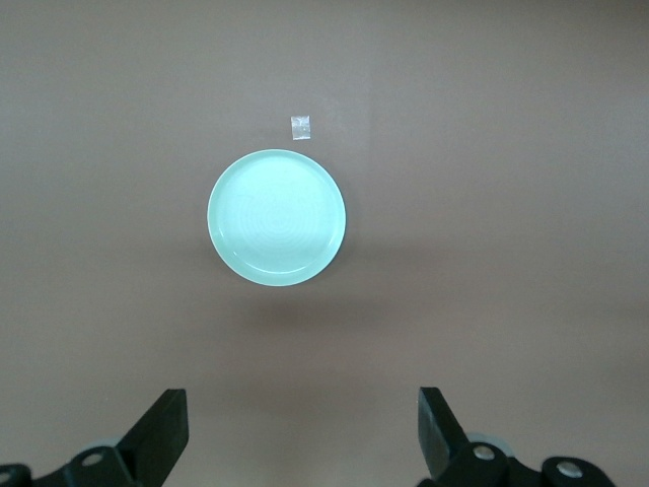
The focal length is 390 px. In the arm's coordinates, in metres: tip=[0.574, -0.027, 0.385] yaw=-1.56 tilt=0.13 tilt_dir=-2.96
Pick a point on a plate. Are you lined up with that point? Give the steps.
Plate: pixel (276, 207)
Going straight down, the gripper lands at: (313, 231)
Gap right in the image: about -0.050 m
Gap up in the image: about 0.034 m
Image right, in the arm's axes = (cos(yaw), sin(yaw)) = (cos(-1.56), sin(-1.56)) = (0.011, -1.000)
Image up, in the arm's axes = (-sin(yaw), cos(yaw)) = (1.000, 0.011)
Move = gap right * image right + gap up * image up = -0.050 * (0.011, -1.000) + 0.034 * (1.000, 0.011) = (0.033, 0.050) m
Target = tip + move = (0.574, -0.027) + (0.033, 0.050) = (0.607, 0.023) m
Distance to move = sqrt(0.033^2 + 0.050^2) = 0.060 m
Lined up (within 0.02 m)? 0.060 >= 0.02, so no
